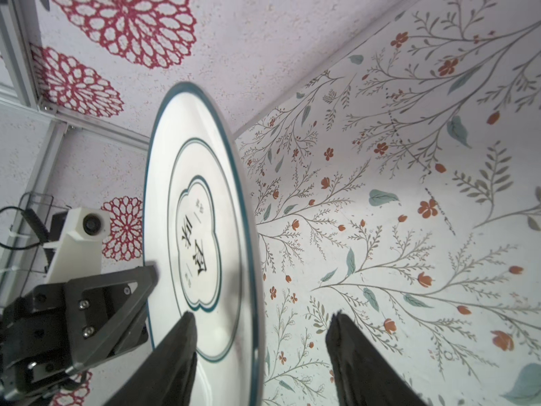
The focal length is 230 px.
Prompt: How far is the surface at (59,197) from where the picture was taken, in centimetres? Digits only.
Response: 55.0

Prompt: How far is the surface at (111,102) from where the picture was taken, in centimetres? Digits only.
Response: 53.3

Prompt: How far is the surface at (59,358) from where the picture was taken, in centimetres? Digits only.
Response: 17.3

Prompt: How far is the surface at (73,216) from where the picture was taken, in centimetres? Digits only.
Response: 22.2

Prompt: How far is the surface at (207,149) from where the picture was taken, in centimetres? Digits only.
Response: 10.2

